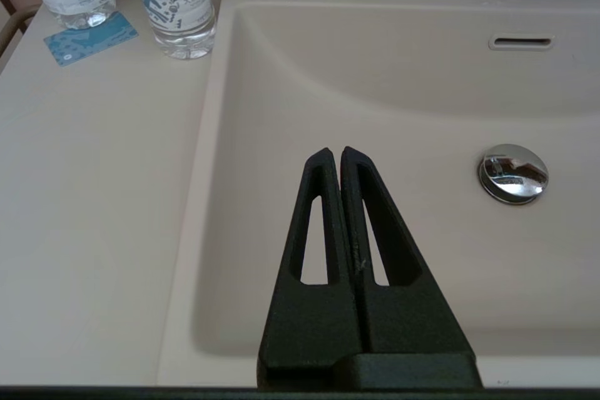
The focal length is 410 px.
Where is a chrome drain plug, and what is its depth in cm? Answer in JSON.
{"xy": [512, 174], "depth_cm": 43.0}
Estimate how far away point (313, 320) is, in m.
0.078
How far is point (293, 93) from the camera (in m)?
0.450
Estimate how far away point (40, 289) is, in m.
0.312
